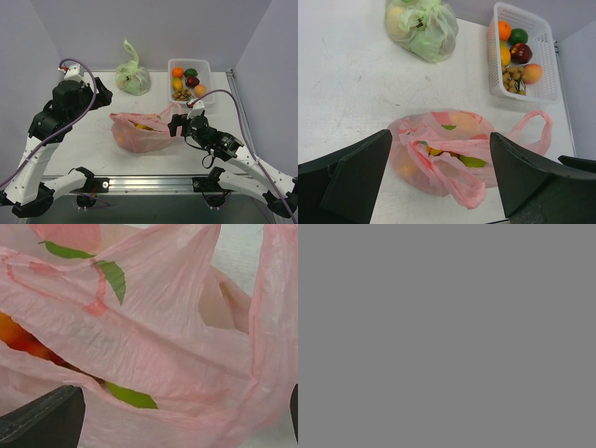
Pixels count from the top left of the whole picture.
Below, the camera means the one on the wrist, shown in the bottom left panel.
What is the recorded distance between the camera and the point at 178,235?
0.679 feet

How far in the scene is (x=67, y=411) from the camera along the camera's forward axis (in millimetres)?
136

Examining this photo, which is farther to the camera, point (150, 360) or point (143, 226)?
point (143, 226)

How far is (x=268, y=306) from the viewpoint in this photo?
159 millimetres

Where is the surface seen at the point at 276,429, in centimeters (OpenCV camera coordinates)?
(12.0, 8.8, 33.6)

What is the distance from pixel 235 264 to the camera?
0.390 meters

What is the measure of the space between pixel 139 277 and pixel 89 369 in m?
0.068

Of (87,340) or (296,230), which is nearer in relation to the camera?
(296,230)

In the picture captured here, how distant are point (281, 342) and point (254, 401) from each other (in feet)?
0.114

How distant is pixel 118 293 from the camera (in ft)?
0.763

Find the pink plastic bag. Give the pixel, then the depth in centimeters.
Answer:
[76,306], 24.5 centimeters

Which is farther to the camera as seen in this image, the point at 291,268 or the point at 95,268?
the point at 95,268

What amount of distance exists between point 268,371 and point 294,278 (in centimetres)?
4.5

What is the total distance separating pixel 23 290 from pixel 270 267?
162 mm

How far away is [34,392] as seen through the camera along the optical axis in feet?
0.916

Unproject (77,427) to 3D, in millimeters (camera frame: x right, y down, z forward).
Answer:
(-28, 36, 148)

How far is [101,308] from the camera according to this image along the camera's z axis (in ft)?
0.789

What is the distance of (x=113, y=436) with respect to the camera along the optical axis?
25.0cm
